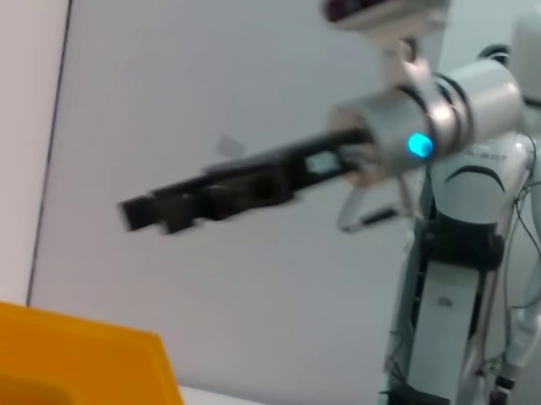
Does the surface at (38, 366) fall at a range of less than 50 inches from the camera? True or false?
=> True
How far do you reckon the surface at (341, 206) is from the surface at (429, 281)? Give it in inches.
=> About 70.7 inches
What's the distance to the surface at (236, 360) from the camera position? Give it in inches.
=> About 31.9 inches
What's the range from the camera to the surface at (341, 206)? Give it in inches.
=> About 31.1 inches
